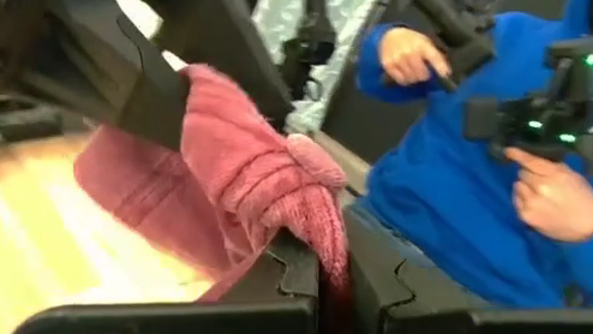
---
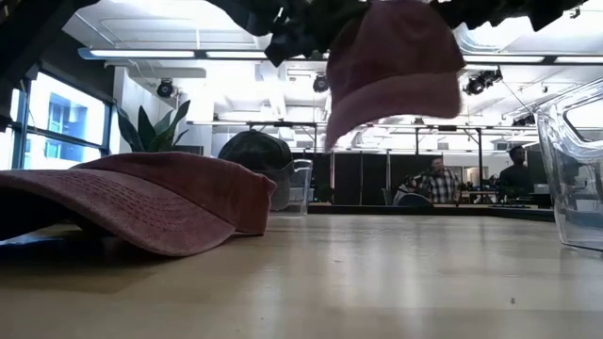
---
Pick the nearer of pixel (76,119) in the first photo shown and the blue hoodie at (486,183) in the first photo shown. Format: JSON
{"answer": "pixel (76,119) in the first photo shown"}
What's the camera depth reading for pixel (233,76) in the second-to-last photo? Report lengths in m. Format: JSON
{"answer_m": 0.163}
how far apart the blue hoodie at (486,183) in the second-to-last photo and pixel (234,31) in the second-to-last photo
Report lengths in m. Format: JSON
{"answer_m": 0.622}
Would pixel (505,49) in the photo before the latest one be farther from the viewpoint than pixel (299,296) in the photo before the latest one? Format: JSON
{"answer": true}
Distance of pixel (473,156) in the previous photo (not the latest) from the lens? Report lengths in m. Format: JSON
{"answer_m": 0.674}
